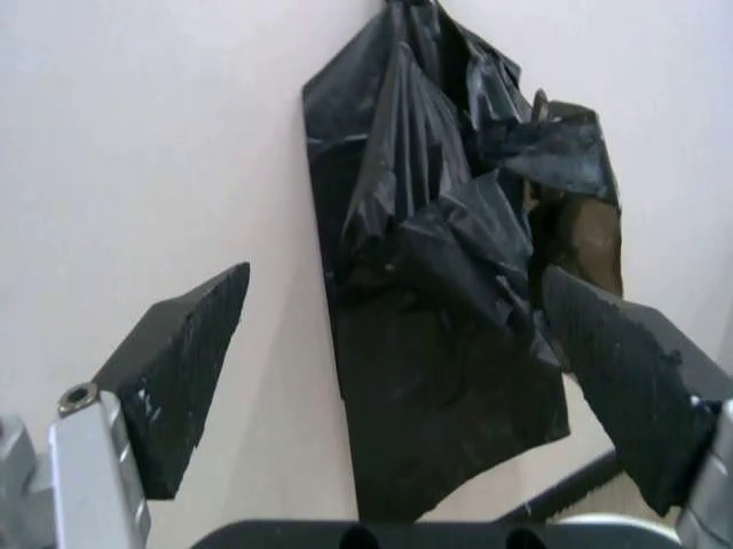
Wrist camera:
As far as I can tell, the point at <325, 307> is forty-nine centimetres from the camera.
Relative to the camera, the point at <45, 36> sits at a depth of thirty-four centimetres.
As far as I can tell, the point at <309, 69> is forty-three centimetres from the camera.
The camera sees the point at <119, 300> at a depth of forty centimetres.
The camera sees the point at <270, 73> at a depth of forty-two centimetres.
